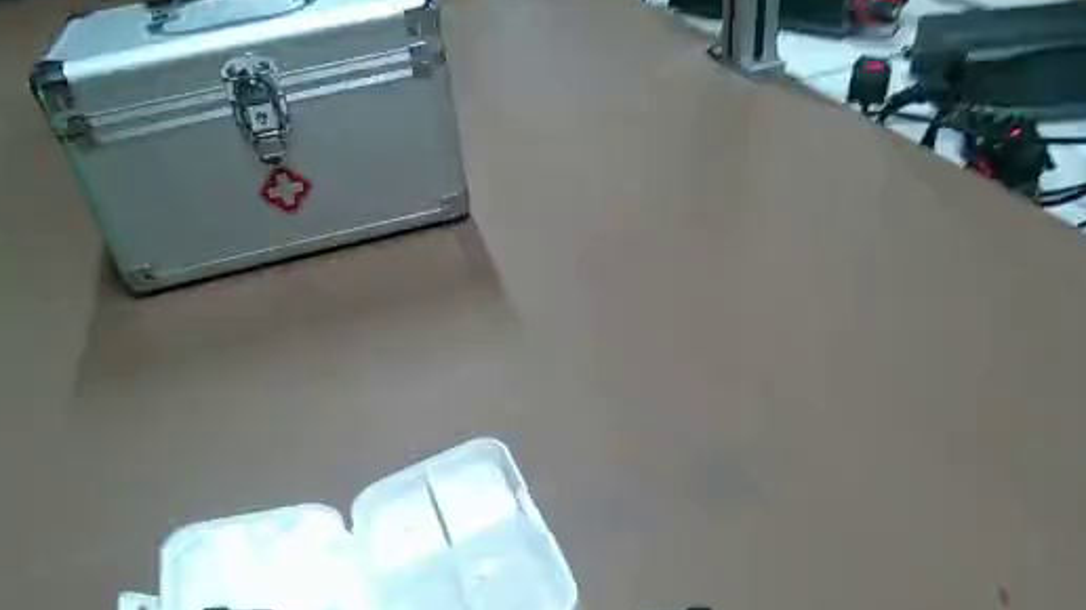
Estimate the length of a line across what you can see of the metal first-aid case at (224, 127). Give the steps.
True size ≈ 24.0 cm
Edge pixels: (72, 163), (447, 75)
Size in pixels = √((447 − 72)² + (163 − 75)²) = 385 px
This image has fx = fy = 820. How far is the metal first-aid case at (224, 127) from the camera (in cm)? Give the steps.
Distance = focal length × true size ÷ size in pixels = 820 × 24.0 ÷ 385 = 51.1 cm
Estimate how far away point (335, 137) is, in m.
0.534
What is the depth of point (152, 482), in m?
0.413
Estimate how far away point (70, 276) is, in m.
0.607
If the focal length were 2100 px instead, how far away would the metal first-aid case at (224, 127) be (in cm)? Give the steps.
Distance = focal length × true size ÷ size in pixels = 2100 × 24.0 ÷ 385 = 130.9 cm
